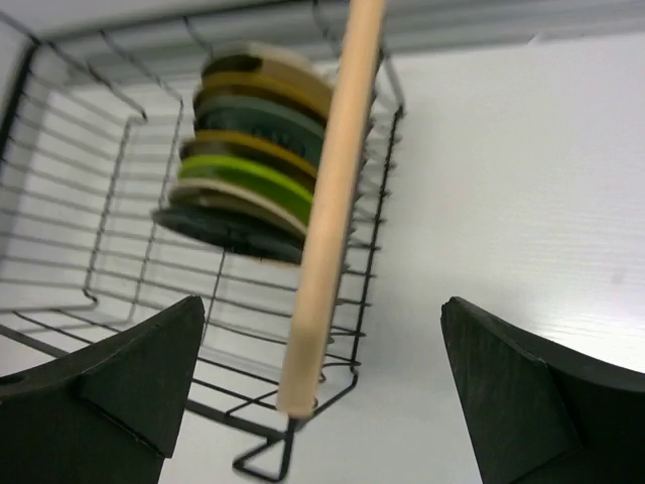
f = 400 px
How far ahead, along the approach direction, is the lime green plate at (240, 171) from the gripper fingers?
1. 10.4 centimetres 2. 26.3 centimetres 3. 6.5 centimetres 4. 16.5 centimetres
4
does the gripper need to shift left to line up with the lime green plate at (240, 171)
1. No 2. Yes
2
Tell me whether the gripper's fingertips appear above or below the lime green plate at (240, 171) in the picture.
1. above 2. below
2
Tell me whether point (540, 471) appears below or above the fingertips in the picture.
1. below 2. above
1
